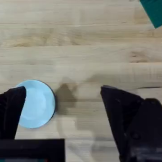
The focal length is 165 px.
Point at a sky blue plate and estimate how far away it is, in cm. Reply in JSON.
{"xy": [35, 103], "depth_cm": 39.5}
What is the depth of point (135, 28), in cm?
38.7
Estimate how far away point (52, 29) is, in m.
0.411
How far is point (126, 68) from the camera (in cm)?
38.3
